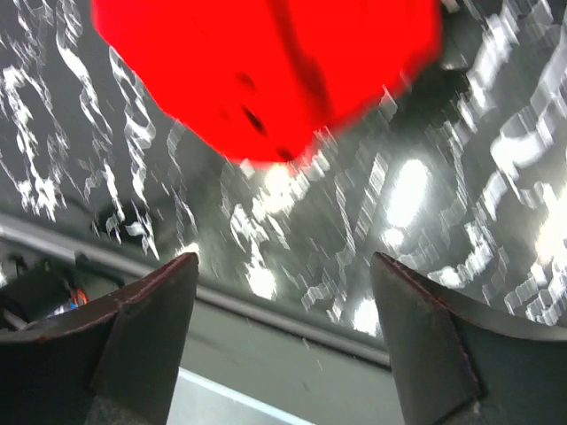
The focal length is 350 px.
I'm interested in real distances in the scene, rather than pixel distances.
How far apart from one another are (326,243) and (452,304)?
19.8cm

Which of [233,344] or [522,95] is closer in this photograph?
[522,95]

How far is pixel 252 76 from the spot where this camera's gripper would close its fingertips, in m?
0.117

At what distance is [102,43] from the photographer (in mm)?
275

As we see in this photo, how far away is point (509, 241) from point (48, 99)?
404mm

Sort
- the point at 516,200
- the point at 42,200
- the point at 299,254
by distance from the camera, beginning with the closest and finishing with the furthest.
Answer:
the point at 516,200, the point at 299,254, the point at 42,200

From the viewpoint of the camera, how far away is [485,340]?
6.4cm

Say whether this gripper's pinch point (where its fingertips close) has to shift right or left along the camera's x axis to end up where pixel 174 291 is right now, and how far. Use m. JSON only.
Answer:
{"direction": "left", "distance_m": 0.037}

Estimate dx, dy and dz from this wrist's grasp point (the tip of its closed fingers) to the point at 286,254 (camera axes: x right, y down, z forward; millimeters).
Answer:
(1, 14, 156)

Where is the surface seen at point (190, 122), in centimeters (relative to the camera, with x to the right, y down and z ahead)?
(-7.1, -6.9, 25.6)

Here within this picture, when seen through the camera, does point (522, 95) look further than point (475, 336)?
Yes

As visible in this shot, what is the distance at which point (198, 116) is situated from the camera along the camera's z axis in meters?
0.246

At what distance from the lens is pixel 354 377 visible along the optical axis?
0.339 metres

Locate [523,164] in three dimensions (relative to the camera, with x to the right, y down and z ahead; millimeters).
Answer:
(148, -33, 216)

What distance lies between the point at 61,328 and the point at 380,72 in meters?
0.174

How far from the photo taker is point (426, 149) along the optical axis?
9.08 inches

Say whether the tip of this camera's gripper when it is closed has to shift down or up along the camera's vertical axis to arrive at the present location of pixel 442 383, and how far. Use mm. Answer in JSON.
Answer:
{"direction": "down", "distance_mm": 21}

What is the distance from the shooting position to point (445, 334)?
8.0 cm

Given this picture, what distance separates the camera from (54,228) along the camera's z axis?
39.9cm

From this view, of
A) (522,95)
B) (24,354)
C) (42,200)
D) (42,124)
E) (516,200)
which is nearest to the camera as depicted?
(24,354)

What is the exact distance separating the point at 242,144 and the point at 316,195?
0.236 feet

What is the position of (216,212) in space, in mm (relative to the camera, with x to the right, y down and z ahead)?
(-63, -4, 310)

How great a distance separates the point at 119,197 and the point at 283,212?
6.82 inches

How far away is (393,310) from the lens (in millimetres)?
117

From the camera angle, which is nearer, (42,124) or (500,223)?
(500,223)

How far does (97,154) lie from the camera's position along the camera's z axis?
0.327 metres

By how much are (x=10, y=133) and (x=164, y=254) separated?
7.97 inches
